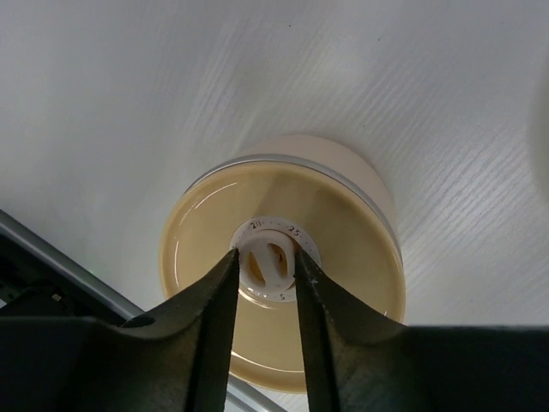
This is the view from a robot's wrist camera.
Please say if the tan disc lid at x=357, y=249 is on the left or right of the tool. right
